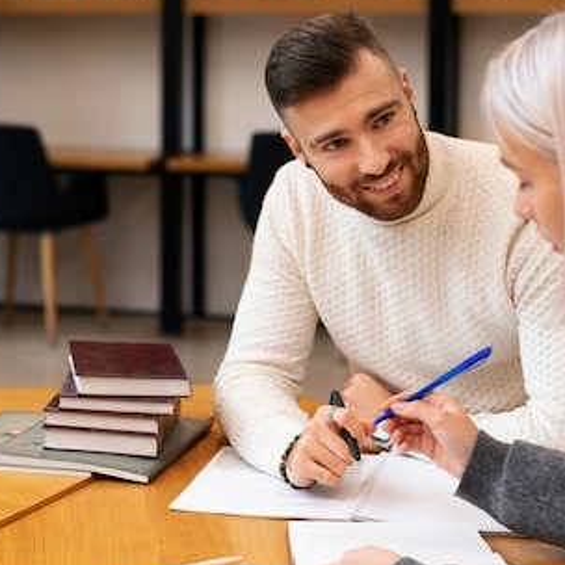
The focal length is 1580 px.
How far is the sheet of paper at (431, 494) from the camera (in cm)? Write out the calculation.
Edges: (352, 516), (509, 531)
Actual span ≈ 17.1 cm
Span in pixels = √((509 − 352)² + (531 − 516)²) = 158 px
Distance from the camera = focal length × actual span ÷ span in pixels = 1580 × 17.1 ÷ 158 = 171.0 cm
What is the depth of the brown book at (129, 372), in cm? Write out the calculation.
Edges: (69, 367), (186, 370)
Actual span ≈ 13.7 cm
Span in pixels = √((186 − 69)² + (370 − 367)²) = 117 px
Distance from the camera = focal length × actual span ÷ span in pixels = 1580 × 13.7 ÷ 117 = 185.0 cm
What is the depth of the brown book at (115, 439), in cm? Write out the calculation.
Edges: (43, 438), (164, 444)
Actual span ≈ 14.2 cm
Span in pixels = √((164 − 43)² + (444 − 438)²) = 121 px
Distance from the camera = focal length × actual span ÷ span in pixels = 1580 × 14.2 ÷ 121 = 185.4 cm
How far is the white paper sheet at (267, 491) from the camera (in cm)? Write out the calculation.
Edges: (169, 507), (380, 457)
Actual span ≈ 24.0 cm
Span in pixels = √((380 − 169)² + (507 − 457)²) = 217 px
Distance from the camera = focal length × actual span ÷ span in pixels = 1580 × 24.0 ÷ 217 = 174.7 cm
